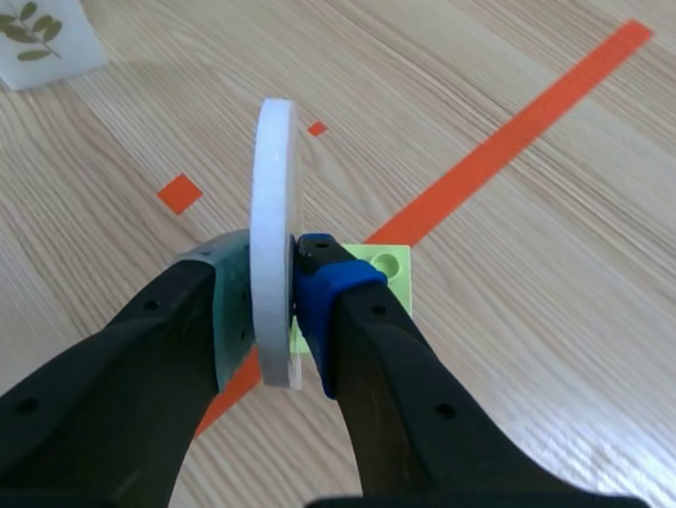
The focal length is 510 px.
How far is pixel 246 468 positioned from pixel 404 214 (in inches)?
6.05

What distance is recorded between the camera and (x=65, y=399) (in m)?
0.064

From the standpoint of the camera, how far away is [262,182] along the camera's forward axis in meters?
0.101

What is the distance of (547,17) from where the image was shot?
35.3cm

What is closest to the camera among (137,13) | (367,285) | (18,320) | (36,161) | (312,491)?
(367,285)

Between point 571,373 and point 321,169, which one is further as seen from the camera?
point 321,169

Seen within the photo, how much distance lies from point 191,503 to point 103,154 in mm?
199

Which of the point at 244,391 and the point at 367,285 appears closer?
the point at 367,285

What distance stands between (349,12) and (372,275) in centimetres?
30.1

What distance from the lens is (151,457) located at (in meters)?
0.083

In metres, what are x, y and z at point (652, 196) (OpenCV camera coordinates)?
(0.185, -0.034, 0.296)

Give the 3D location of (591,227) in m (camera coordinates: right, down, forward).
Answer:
(0.143, -0.015, 0.286)

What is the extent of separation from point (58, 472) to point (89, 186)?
25.9 cm

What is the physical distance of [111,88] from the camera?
12.39 inches

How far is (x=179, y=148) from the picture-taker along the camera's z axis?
0.298 meters

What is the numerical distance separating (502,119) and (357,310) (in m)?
0.261

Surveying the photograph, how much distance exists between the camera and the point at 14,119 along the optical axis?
302 millimetres

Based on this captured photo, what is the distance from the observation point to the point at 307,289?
10.9cm

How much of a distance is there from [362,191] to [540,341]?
12.4 cm

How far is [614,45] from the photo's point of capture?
0.344 m

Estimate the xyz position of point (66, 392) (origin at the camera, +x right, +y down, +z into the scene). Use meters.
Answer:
(-0.036, 0.018, 0.066)

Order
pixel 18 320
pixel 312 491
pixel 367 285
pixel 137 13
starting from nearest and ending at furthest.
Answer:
pixel 367 285, pixel 312 491, pixel 18 320, pixel 137 13

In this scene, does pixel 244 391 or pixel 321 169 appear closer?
pixel 244 391
